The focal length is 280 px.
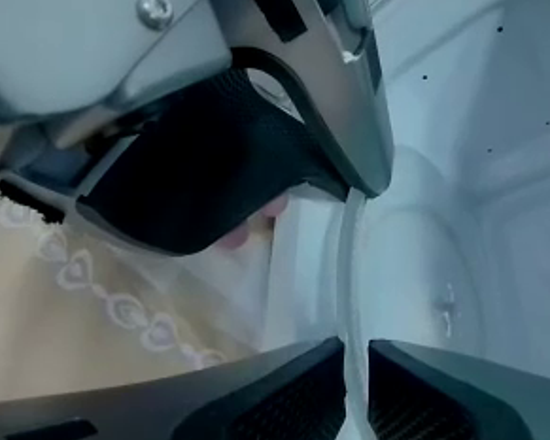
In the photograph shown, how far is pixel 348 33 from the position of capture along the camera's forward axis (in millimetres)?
90

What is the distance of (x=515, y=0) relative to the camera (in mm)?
95

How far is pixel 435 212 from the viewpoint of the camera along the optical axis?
0.746ft

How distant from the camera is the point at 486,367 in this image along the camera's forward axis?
0.05 m

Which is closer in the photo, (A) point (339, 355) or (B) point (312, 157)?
(A) point (339, 355)

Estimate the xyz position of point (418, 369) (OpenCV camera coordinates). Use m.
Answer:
(0.033, 0.038, 0.060)

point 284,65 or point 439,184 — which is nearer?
point 284,65

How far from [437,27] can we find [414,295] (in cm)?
17.8

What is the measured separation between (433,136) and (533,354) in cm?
24.7

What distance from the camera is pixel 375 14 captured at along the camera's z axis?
131 millimetres

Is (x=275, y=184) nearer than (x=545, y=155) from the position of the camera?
Yes

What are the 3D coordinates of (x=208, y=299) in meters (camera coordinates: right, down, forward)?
(-0.037, 0.044, 0.162)

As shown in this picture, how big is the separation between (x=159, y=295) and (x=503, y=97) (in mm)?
283

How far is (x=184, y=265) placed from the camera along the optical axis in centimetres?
16.0

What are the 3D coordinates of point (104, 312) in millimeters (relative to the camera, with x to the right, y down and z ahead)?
(-81, 43, 131)

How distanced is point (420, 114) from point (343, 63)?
153mm

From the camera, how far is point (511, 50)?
5.24 inches

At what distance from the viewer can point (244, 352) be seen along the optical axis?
0.16 meters

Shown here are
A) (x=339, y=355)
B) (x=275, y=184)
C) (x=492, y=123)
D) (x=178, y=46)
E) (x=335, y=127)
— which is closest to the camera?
(x=178, y=46)

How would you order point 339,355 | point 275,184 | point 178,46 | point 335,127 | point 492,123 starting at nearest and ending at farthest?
point 178,46
point 339,355
point 335,127
point 275,184
point 492,123

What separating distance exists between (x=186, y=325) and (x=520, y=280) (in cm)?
32.1

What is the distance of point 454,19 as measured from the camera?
0.12m

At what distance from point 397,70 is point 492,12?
0.07m
